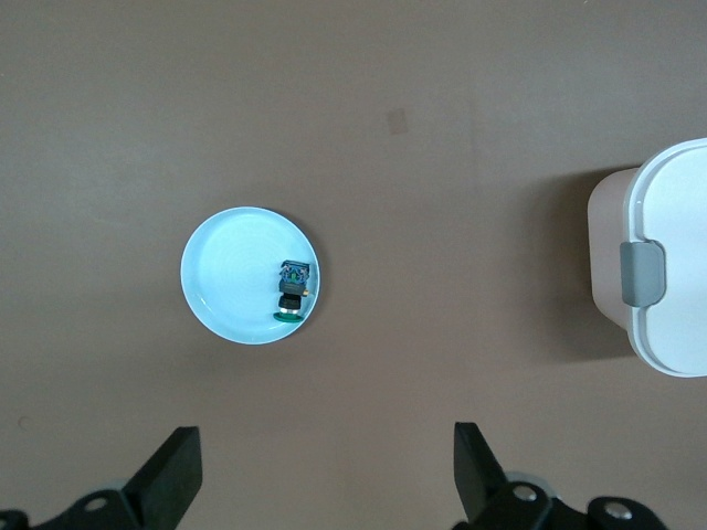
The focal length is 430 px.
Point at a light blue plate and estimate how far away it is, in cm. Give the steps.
Pixel: (225, 269)
Endpoints: (200, 225), (299, 324)
Size in the image = √((299 − 200)² + (324 − 225)²) = 140 px
Physical size ≈ 18.3 cm
Depth = focal length × physical size / size in the image = 430 × 18.3 / 140 = 56.2 cm
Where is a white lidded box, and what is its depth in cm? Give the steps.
Pixel: (663, 265)
Endpoints: (647, 162), (647, 362)
Size in the image = 362 − 162 = 200 px
Physical size ≈ 19.8 cm
Depth = focal length × physical size / size in the image = 430 × 19.8 / 200 = 42.6 cm
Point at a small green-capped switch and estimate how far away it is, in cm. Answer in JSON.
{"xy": [293, 288], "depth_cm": 55.0}
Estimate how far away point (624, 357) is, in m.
0.584
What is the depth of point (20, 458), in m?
0.638
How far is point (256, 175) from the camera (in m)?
0.556
